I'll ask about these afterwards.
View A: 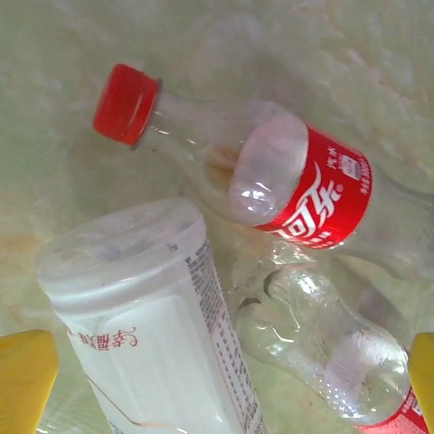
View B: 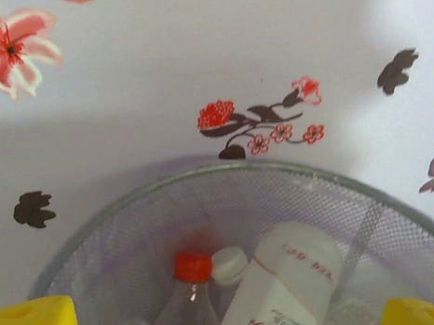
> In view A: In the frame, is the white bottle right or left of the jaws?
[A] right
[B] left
B
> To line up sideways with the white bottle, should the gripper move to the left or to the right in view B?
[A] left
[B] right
B
